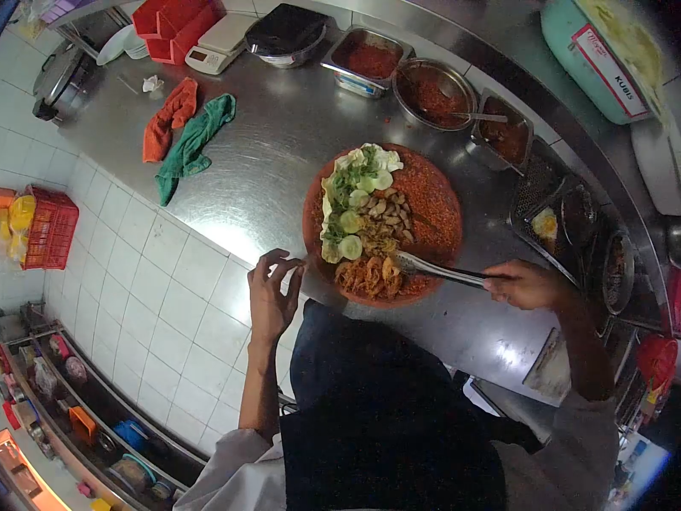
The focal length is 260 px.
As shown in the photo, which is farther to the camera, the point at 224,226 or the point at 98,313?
the point at 98,313

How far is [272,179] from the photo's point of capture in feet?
1.787

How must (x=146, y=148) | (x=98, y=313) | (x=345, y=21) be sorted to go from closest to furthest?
(x=345, y=21)
(x=146, y=148)
(x=98, y=313)

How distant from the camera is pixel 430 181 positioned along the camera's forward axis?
52.4 centimetres

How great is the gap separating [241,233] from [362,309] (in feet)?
1.018

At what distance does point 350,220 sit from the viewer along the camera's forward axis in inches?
20.23

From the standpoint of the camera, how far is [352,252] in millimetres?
514

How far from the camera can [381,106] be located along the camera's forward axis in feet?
1.905

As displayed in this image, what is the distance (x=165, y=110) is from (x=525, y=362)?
1.222 meters

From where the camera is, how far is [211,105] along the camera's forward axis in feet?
1.693

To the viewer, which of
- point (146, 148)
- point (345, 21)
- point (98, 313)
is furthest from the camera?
point (98, 313)

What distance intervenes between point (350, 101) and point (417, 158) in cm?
22.7

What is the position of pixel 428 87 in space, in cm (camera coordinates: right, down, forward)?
(22.1, -40.2, 51.4)

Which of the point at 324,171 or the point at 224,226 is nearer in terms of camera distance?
the point at 324,171

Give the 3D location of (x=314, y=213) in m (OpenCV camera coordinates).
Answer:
(-0.049, -0.082, 0.501)

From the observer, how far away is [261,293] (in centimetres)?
38.9

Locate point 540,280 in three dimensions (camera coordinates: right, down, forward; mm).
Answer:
(286, 37, 291)

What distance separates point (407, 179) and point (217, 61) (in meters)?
0.588

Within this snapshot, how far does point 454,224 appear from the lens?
1.706 feet

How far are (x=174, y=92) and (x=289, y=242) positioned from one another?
1.822 feet

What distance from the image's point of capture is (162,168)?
20.45 inches

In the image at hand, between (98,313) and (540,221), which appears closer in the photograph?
(540,221)

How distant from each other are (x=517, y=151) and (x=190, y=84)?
886mm
